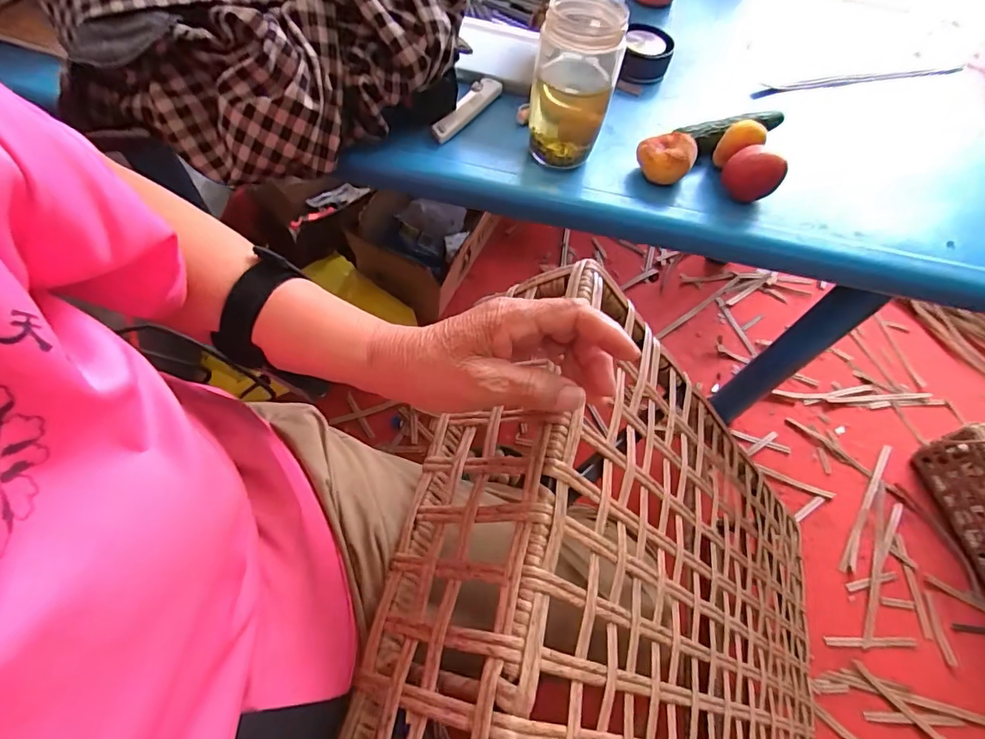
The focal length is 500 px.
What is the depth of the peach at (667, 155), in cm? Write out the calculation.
Edges: (636, 156), (697, 156)
True size ≈ 6.4 cm
Apparent size = 697 - 636 = 61 px
Distance = focal length * true size / apparent size = 500 * 6.4 / 61 = 52.5 cm
